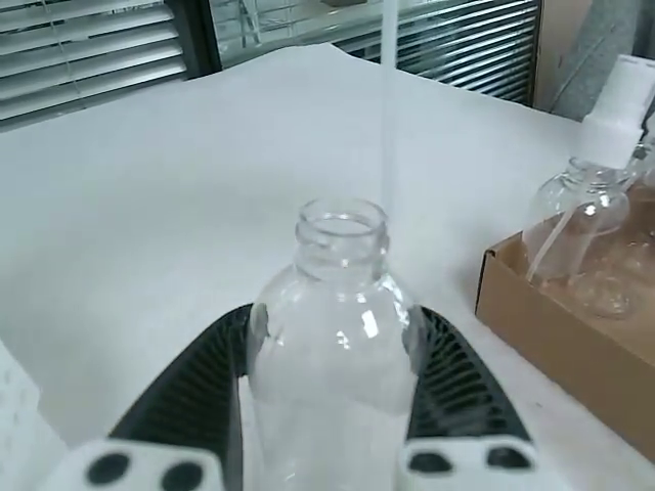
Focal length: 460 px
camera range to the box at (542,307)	22.1 centimetres
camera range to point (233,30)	70.9 centimetres
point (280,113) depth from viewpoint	55.7 centimetres
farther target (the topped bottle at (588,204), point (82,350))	point (82,350)
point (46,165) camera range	46.4 centimetres
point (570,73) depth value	45.9 centimetres
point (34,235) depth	36.3 centimetres
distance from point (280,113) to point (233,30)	24.6 centimetres
